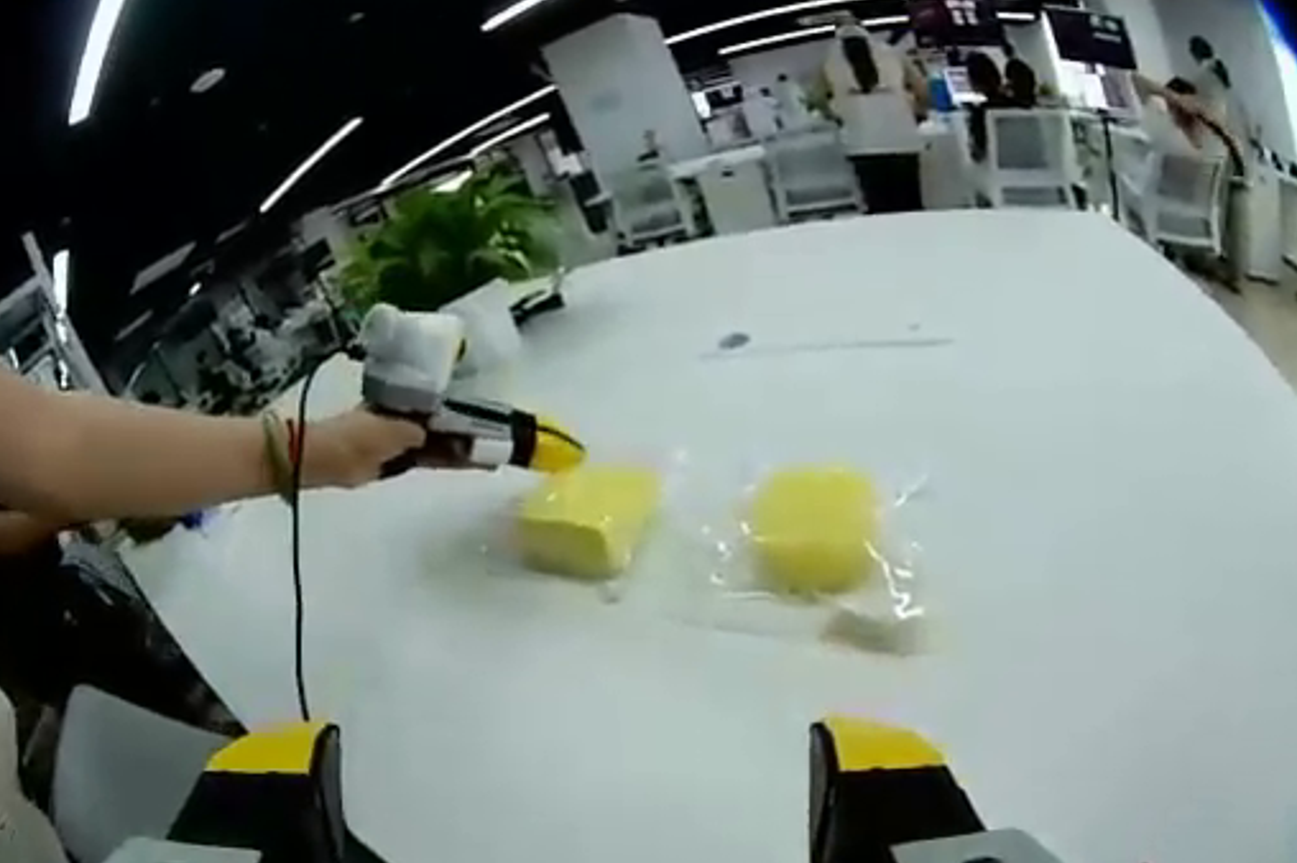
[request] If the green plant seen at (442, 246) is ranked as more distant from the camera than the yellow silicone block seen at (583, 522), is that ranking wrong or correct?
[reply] Correct
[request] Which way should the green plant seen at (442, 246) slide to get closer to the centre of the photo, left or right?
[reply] Right
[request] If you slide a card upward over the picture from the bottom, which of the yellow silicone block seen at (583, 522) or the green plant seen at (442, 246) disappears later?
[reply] The green plant
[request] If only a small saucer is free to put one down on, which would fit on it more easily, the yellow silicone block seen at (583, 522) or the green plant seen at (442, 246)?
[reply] The yellow silicone block
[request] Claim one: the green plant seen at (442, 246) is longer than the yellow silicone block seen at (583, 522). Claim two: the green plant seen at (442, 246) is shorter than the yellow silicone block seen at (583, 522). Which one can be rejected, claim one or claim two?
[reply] Claim two
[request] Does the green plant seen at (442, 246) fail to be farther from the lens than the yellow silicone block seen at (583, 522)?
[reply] No
